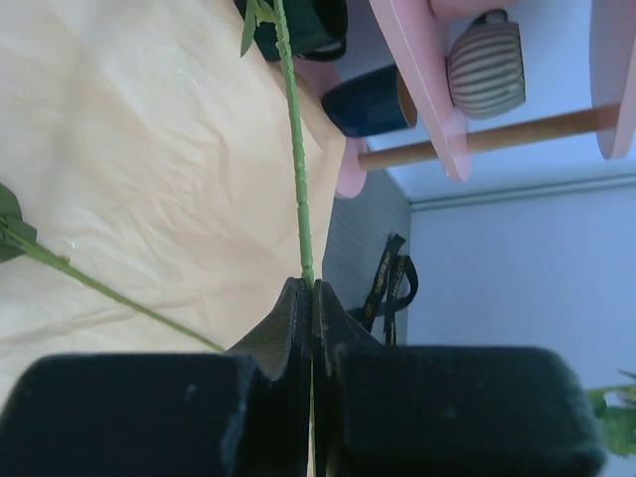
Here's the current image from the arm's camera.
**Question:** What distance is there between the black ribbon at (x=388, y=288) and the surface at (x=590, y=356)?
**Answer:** 394 millimetres.

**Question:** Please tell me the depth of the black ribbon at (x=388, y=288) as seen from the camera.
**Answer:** 764 millimetres.

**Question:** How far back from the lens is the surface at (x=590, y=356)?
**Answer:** 719 millimetres.

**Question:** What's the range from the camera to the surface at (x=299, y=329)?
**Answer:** 94 millimetres.

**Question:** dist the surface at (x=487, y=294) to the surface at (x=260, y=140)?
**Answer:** 665 millimetres.

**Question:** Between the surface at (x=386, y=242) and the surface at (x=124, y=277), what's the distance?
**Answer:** 571 millimetres.

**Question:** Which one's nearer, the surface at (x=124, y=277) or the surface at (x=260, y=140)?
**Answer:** The surface at (x=124, y=277).

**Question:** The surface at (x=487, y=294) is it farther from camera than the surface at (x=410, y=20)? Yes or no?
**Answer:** Yes.

